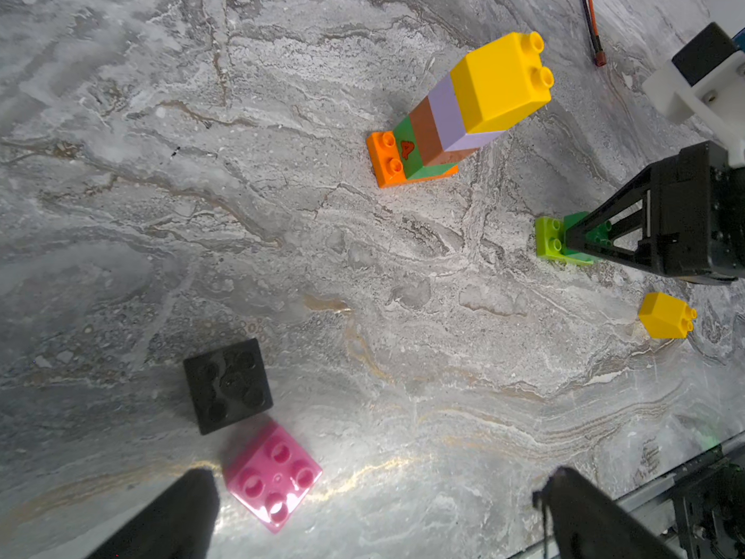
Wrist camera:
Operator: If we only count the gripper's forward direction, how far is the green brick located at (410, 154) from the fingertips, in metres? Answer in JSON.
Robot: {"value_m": 0.169}
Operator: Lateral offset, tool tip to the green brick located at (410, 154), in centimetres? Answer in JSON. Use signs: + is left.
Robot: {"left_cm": -1.7}
